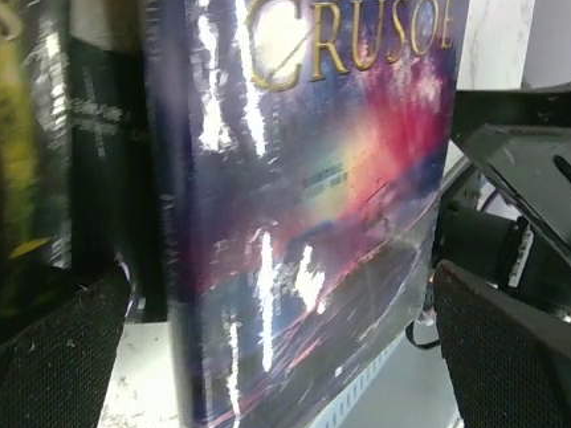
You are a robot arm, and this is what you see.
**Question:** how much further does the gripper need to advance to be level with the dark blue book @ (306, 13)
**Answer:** For the fingertips to be even with the dark blue book @ (306, 13), the arm must advance 4.3cm.

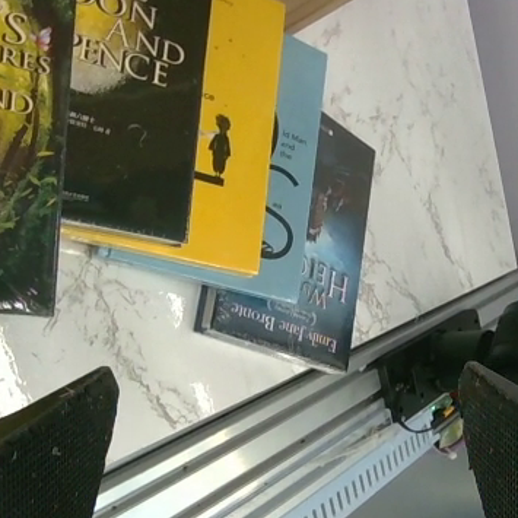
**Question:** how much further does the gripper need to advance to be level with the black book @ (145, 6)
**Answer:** For the fingertips to be even with the black book @ (145, 6), the arm must advance 29.1cm.

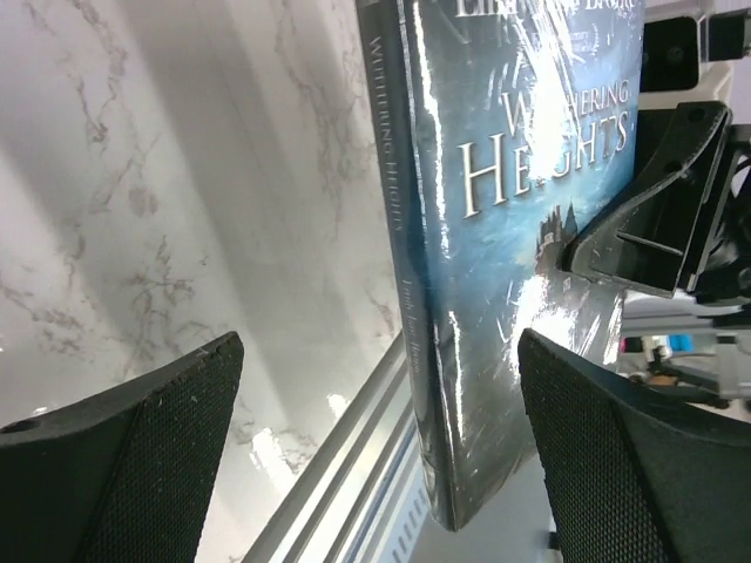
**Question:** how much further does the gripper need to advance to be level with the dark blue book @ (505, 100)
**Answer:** For the fingertips to be even with the dark blue book @ (505, 100), the arm must advance 6.1cm.

